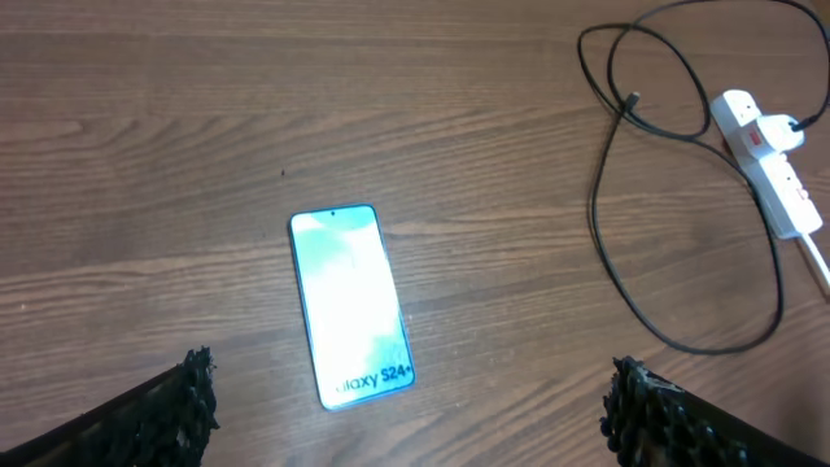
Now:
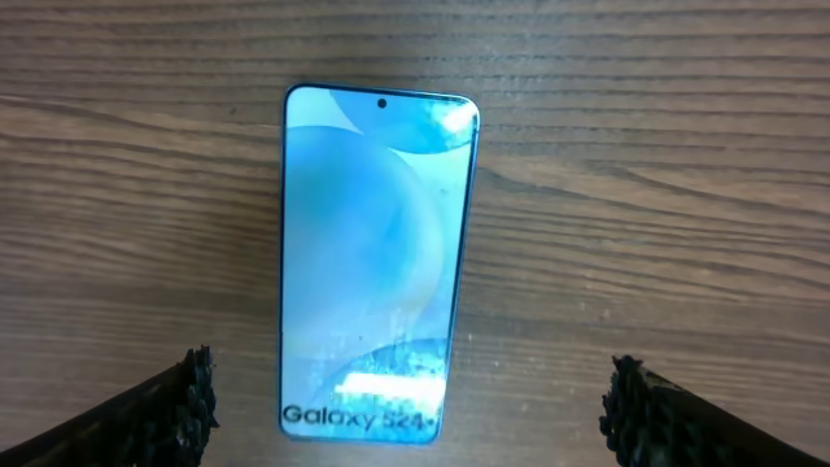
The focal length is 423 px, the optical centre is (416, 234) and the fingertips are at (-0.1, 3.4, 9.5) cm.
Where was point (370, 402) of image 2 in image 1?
[371, 367]
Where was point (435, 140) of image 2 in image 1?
[359, 224]
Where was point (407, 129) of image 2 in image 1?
[346, 222]
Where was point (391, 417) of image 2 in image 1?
[385, 372]
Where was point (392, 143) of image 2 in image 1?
[342, 229]
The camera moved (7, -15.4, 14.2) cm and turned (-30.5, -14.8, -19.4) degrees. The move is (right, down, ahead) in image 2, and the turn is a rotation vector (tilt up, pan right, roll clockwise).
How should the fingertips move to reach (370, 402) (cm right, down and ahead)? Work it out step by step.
In image 1: (371, 367)
Lens distortion: small
With the camera's turn undone = (371, 367) rotated by (30.5, 14.8, 19.4) degrees = (479, 136)
Disparity in y = 136 - 402 = -266 px
Pixels from centre = 136 - 234 = -98 px
Depth = (focal length × move down - pixels from centre × move ahead) / disparity = (423 × (-15.4) - (-98) × 14.2) / (-266) = (-6514.2 - (-1391.6)) / (-266) = -5122.6 / (-266) = 19.3 cm
Right of the camera = (x - centre x) × depth / focal length = (370 - 416) × 19.3 / 423 = -2.1 cm
Down from the camera = (y - centre y) × depth / focal length = (402 - 234) × 19.3 / 423 = 7.7 cm
From the fingertips = (right, down, depth) - fingertips = (-2.1, 7.7, 19.3) - (-0.1, 3.4, 9.5) = (-2.0, 4.3, 9.8) cm
Would the fingertips close on that exact spot? no
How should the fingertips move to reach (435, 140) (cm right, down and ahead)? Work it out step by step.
In image 1: (359, 224)
Lens distortion: small
With the camera's turn undone = (359, 224) rotated by (30.5, 14.8, 19.4) degrees = (521, -28)
Disparity in y = -28 - 140 = -168 px
Pixels from centre = -28 - 234 = -262 px
Depth = (focal length × move down - pixels from centre × move ahead) / disparity = (423 × (-15.4) - (-262) × 14.2) / (-168) = (-6514.2 - (-3720.4)) / (-168) = -2793.8 / (-168) = 16.6 cm
Right of the camera = (x - centre x) × depth / focal length = (435 - 416) × 16.6 / 423 = 0.7 cm
Down from the camera = (y - centre y) × depth / focal length = (140 - 234) × 16.6 / 423 = -3.7 cm
From the fingertips = (right, down, depth) - fingertips = (0.7, -3.7, 16.6) - (-0.1, 3.4, 9.5) = (0.8, -7.1, 7.1) cm
Would the fingertips close on that exact spot? no
